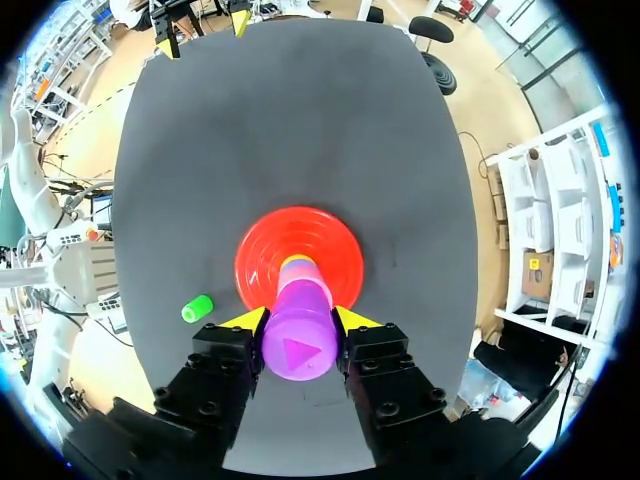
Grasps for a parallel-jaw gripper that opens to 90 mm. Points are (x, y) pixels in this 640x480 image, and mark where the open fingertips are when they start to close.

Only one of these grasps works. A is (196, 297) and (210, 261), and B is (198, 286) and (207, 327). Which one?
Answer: B

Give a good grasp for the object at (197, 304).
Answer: [[190, 293], [208, 321]]

